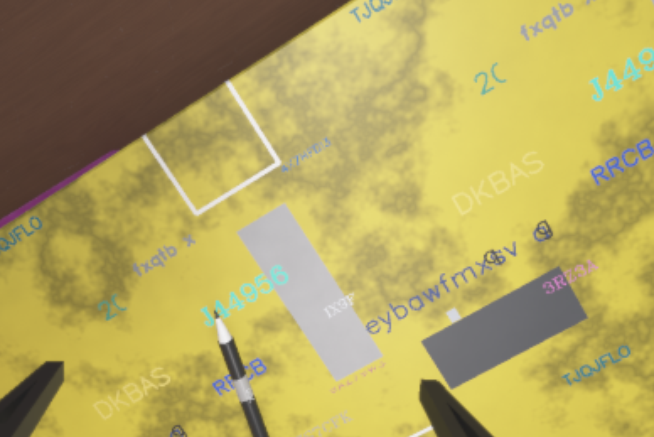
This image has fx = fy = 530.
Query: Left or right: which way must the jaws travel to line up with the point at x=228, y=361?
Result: Left.
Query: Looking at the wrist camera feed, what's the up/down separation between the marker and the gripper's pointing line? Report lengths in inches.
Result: 7.8 in down.
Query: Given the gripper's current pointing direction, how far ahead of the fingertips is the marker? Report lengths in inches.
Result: 11.9 in.
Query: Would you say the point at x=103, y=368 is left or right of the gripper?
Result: Left.
